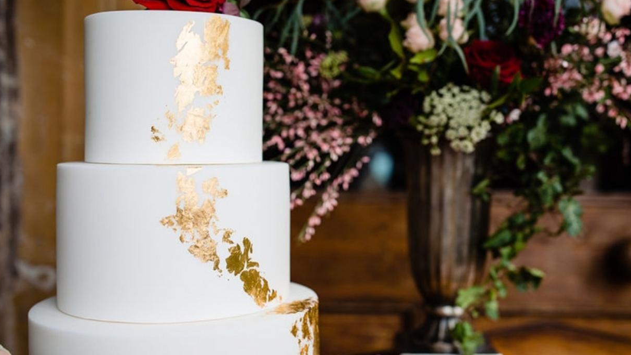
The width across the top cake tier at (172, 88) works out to 15.7 cm.
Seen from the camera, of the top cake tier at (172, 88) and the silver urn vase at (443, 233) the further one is the silver urn vase.
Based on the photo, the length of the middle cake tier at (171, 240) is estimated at 20.4 cm.
